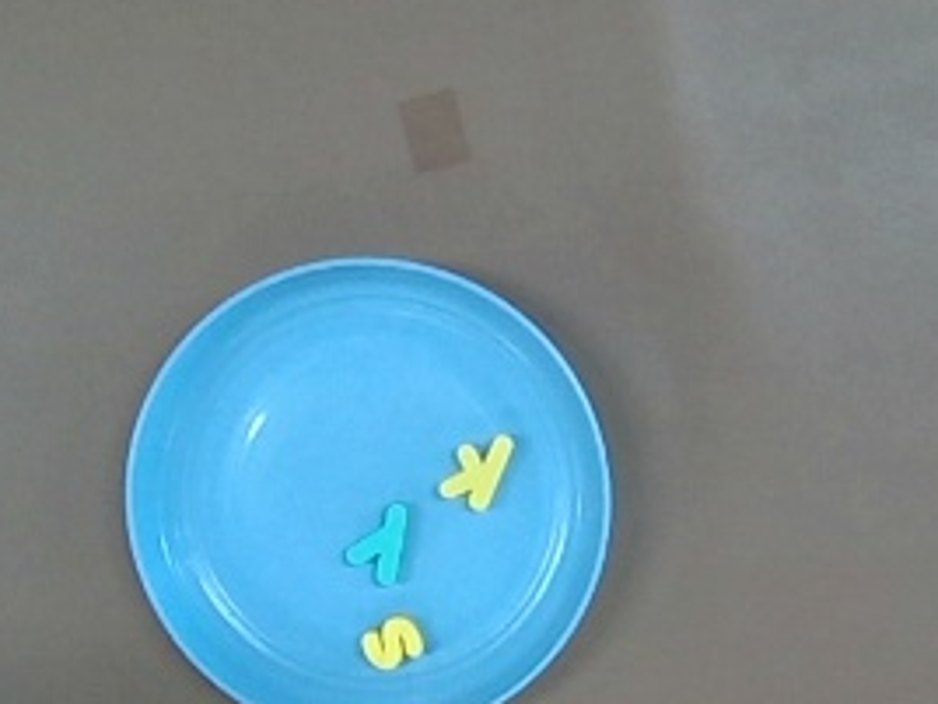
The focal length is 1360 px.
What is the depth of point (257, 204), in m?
0.56
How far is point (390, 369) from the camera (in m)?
0.56
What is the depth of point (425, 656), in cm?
58.0
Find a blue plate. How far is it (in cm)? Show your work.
Position in the image: (211, 450)
Opposite edges: (127, 500), (614, 500)
Size in pixels = 614 - 127 = 487 px
Physical size: about 19.9 cm
Depth = focal length * physical size / size in pixels = 1360 * 19.9 / 487 = 55.6 cm
